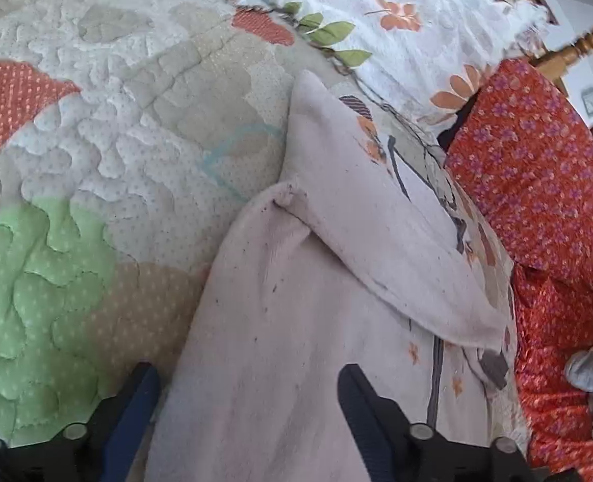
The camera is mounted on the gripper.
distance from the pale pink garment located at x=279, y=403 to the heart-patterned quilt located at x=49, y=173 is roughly 15.4 centimetres
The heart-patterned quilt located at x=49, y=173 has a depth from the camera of 10.3 centimetres.
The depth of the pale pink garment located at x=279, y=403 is 13.8 centimetres.
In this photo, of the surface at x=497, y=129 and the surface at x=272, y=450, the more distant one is the surface at x=497, y=129.
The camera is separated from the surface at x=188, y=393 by 11.0 centimetres.
